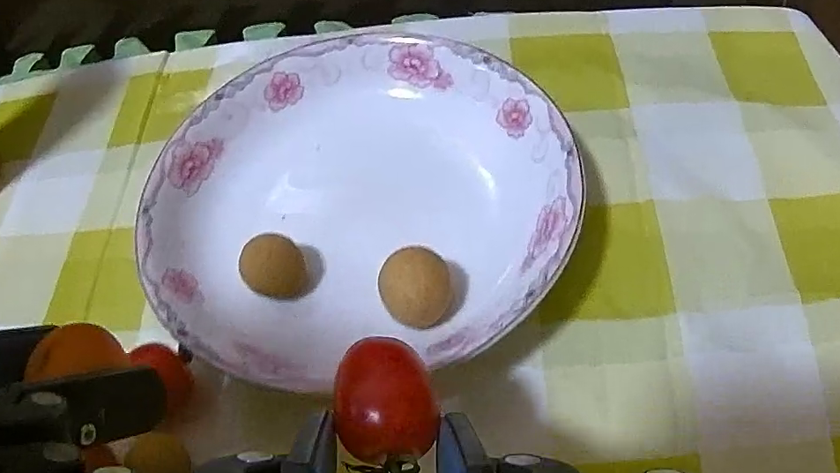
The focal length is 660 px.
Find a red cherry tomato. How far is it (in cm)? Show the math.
Pixel: (182, 377)
Opposite edges: (145, 344), (186, 403)
Size in the image = √((186 − 145)² + (403 − 344)²) = 72 px
Real size ≈ 2.7 cm
Depth = focal length × real size ÷ size in the image = 660 × 2.7 ÷ 72 = 24.8 cm
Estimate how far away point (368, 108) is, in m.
0.309
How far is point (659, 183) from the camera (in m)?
0.272
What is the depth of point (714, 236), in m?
0.254
